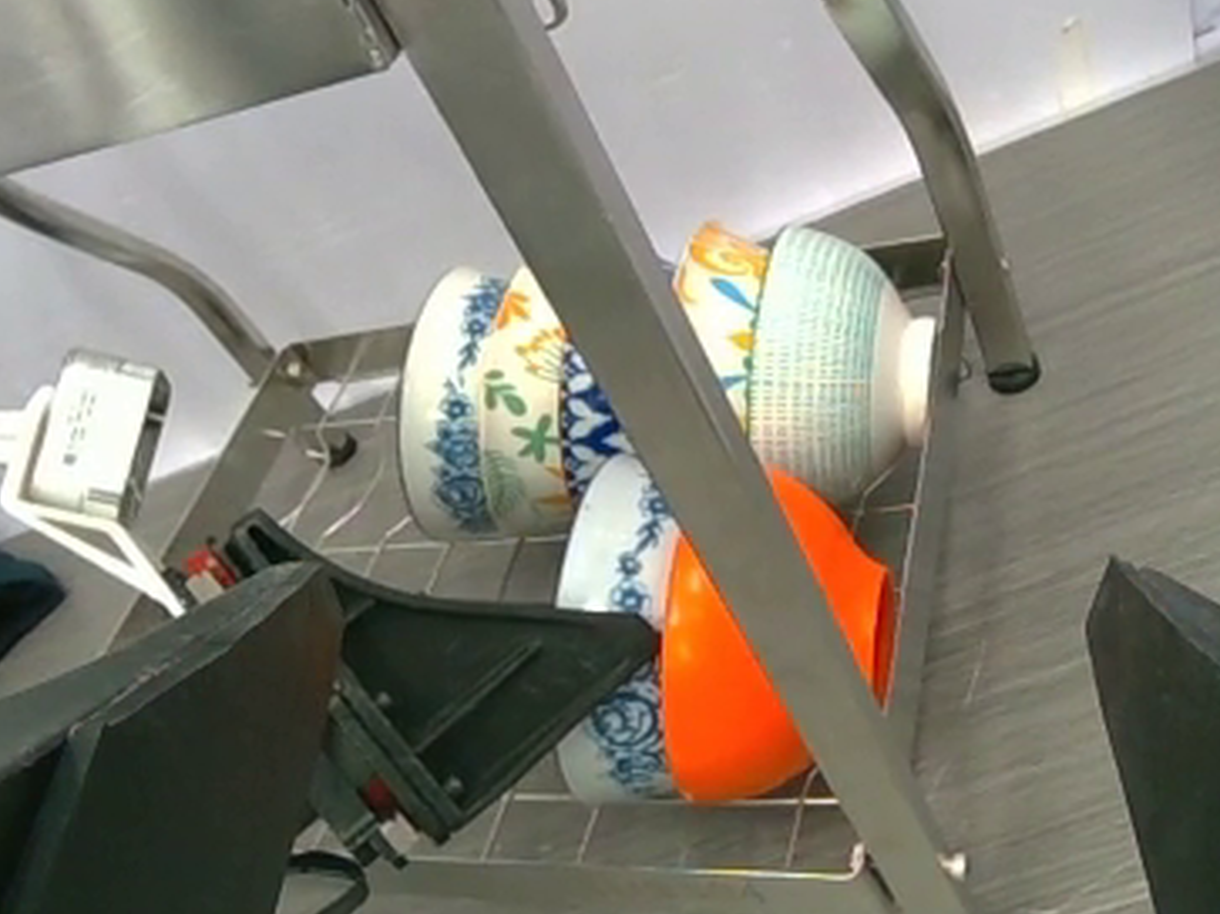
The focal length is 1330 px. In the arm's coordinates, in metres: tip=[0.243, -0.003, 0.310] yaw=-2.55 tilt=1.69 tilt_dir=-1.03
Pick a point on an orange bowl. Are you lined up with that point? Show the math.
Orange bowl: at (734, 744)
Spot straight below the gripper: below the picture
Error right in the picture ≈ -0.077 m
Error up in the picture ≈ 0.125 m
Picture right, in the arm's axes = (cos(yaw), sin(yaw)) = (cos(-2.55), sin(-2.55)) = (-0.830, -0.558)
Picture up, in the arm's axes = (-sin(yaw), cos(yaw)) = (0.558, -0.830)
Move = error right · picture right + error up · picture up = -0.077 · (-0.830, -0.558) + 0.125 · (0.558, -0.830) = (0.134, -0.061) m
New position = tip + move = (0.243, -0.003) + (0.134, -0.061) = (0.377, -0.064) m
Length of the move = √(0.134² + (-0.061)²) = 0.147 m
Lined up (within 0.02 m)? 0.147 ≥ 0.02, so no
